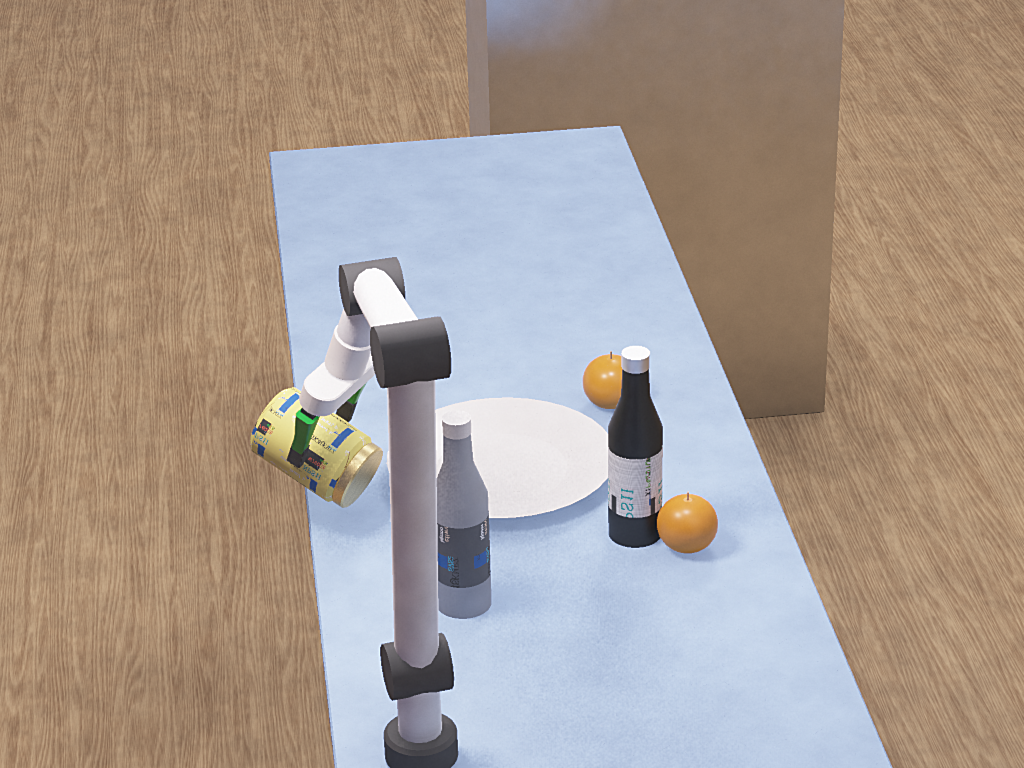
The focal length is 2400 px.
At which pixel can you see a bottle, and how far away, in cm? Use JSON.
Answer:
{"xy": [635, 457], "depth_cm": 260.2}

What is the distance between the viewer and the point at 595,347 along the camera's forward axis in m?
3.058

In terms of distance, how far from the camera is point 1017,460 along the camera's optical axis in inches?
162.19

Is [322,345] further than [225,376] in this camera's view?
No

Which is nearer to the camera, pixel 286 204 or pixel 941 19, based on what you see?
pixel 286 204

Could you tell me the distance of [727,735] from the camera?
237.1 centimetres

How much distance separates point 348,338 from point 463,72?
320.0 centimetres

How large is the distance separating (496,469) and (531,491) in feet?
0.209

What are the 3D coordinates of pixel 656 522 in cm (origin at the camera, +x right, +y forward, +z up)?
(16.0, 265.6, -15.3)

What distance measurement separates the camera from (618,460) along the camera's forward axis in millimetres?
2612

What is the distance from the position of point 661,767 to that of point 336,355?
57.0 cm

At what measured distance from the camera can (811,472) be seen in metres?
4.101

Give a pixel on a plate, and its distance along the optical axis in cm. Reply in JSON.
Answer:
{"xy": [531, 453], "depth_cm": 283.1}

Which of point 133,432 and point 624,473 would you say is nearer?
point 624,473

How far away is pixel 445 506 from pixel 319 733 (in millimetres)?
1117

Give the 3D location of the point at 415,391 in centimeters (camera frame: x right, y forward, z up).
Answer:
(-8.4, 207.9, -0.6)

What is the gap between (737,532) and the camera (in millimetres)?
2683

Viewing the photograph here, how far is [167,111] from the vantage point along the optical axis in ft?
18.062

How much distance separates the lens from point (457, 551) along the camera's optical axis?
8.230ft
